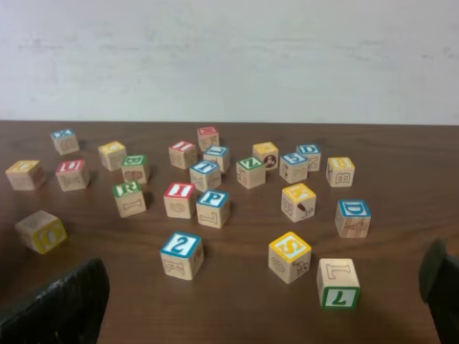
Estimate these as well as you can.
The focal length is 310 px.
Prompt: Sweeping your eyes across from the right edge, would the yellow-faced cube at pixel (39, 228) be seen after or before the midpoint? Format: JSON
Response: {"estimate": "after"}

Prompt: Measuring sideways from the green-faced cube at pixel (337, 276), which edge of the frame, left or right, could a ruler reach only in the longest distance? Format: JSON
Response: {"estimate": "left"}

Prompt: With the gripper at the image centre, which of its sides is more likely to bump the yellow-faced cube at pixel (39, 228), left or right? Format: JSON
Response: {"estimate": "left"}

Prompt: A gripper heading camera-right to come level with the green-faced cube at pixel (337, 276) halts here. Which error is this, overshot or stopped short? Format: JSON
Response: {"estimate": "stopped short"}

